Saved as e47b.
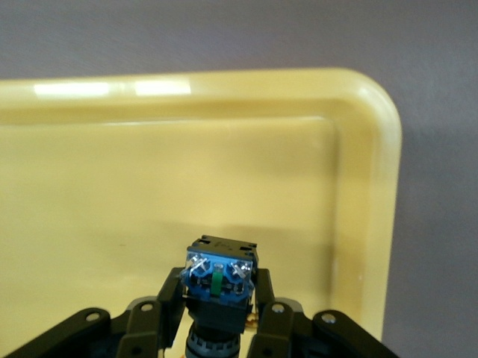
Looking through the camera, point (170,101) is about 16cm away.
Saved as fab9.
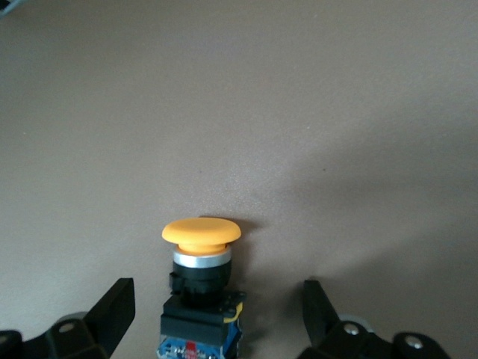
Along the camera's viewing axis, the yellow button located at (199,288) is 14cm out.
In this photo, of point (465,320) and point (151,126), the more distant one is point (151,126).
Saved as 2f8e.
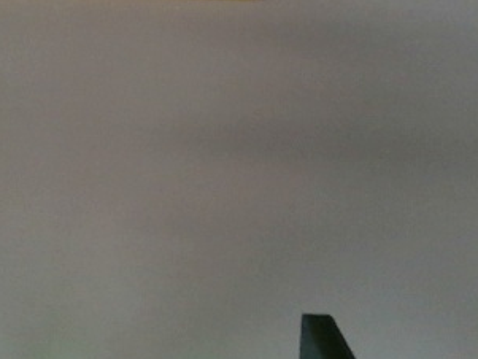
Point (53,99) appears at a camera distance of 54cm.
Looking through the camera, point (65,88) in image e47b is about 15cm away.
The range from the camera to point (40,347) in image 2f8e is 67cm.
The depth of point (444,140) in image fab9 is 13cm.
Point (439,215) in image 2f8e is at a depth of 67cm.
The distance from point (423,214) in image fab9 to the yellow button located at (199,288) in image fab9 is 11cm.
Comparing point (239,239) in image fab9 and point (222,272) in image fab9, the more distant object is point (239,239) in image fab9.
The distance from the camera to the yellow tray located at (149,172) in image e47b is 19cm.
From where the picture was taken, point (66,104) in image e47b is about 16cm away.
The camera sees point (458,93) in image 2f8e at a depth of 60cm.
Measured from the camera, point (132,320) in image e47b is 11cm away.
